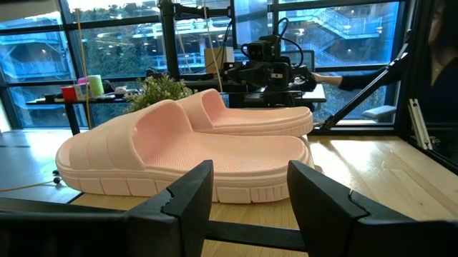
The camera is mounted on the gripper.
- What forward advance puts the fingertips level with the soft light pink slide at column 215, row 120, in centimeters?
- Ignoring sideways offset, the soft light pink slide at column 215, row 120 is ahead of the fingertips along the approach axis by 17.2 centimeters.
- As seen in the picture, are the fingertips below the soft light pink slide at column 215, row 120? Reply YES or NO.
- YES.
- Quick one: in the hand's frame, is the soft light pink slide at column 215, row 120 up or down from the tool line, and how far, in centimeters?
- For the arm to point straight at the soft light pink slide at column 215, row 120, its up/down shift in the gripper's own frame is 2.9 centimeters down.
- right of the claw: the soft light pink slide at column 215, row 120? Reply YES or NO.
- NO
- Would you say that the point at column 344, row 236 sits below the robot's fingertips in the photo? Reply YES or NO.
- YES.
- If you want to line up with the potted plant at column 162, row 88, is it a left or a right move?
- Relative to my fingers, the potted plant at column 162, row 88 is on my left.
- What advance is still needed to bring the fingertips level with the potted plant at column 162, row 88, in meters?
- The gripper's remaining advance to be level with the potted plant at column 162, row 88 is 0.378 meters.
